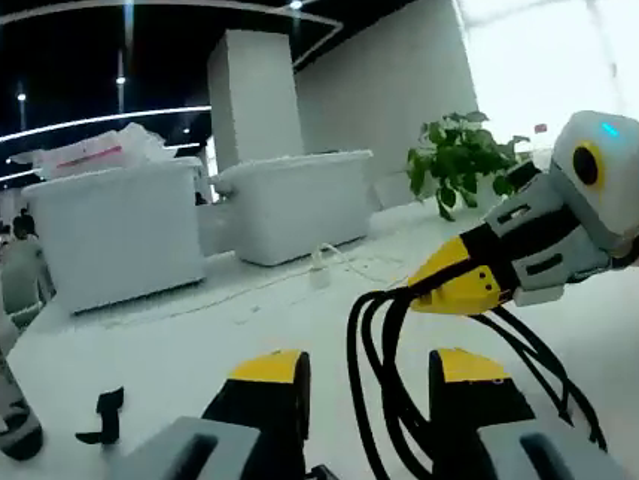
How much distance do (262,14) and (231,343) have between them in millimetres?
3536

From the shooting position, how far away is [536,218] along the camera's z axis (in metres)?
0.170

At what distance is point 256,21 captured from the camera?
2.894 meters

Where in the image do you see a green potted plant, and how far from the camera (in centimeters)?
(462,157), 80.7 centimeters

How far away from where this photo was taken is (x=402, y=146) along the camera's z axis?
9.730 ft

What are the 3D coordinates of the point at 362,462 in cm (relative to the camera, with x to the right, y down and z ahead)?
(2.1, 14.8, 16.7)

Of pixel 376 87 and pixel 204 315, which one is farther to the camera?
pixel 376 87

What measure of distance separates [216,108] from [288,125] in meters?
0.854

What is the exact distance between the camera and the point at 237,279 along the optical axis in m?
0.688

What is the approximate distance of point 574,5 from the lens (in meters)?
1.215

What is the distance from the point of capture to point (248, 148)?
9.226 ft

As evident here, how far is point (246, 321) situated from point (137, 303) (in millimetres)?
328

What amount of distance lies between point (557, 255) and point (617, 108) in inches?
93.01

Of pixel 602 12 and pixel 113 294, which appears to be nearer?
pixel 113 294

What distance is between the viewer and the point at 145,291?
60.8 centimetres

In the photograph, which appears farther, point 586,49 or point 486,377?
point 586,49

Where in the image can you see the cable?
(390, 403)

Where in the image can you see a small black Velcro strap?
(105, 415)

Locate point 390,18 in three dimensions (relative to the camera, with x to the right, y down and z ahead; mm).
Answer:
(679, -2317, 2642)

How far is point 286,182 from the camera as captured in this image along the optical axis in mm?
719
